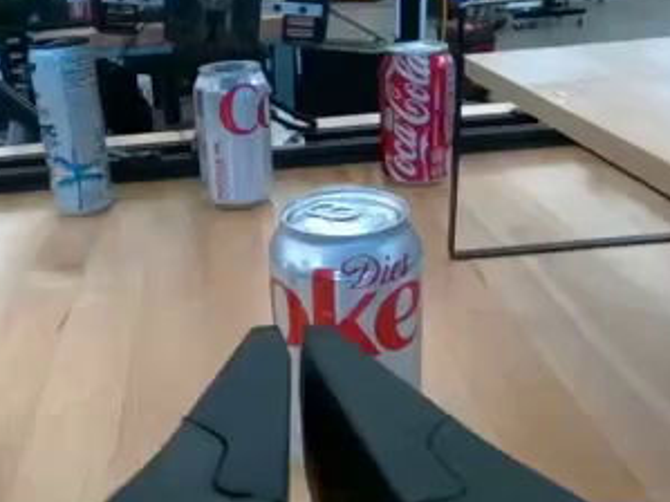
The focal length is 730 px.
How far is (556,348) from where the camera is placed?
439mm

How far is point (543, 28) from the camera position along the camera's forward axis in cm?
521.3

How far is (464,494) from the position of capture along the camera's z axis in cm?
6.3

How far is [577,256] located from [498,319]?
0.112 metres

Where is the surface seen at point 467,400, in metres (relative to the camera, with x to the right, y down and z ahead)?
(0.066, 0.077, 0.393)

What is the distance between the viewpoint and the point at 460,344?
0.444 meters

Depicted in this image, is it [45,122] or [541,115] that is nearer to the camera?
[541,115]

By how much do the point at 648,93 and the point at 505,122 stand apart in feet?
1.485

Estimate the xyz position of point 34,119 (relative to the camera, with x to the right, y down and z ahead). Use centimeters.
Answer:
(-30.6, -13.5, 70.0)

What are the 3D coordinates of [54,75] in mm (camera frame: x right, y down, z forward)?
(-240, -152, 590)

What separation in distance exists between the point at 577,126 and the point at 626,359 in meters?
0.149

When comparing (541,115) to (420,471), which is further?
(541,115)

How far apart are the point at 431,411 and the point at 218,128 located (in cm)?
56.2

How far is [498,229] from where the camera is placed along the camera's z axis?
599mm

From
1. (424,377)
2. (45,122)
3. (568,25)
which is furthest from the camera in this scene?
(568,25)

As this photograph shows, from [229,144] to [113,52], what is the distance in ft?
0.438

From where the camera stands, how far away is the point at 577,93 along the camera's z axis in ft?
1.275

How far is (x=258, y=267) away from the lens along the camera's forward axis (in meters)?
0.542

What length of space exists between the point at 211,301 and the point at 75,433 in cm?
15.3

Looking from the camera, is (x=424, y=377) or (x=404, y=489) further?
(x=424, y=377)

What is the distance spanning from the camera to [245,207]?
653 mm

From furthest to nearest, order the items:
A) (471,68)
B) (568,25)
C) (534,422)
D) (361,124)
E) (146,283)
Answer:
(568,25) → (361,124) → (146,283) → (471,68) → (534,422)

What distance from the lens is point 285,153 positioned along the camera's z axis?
0.752 m
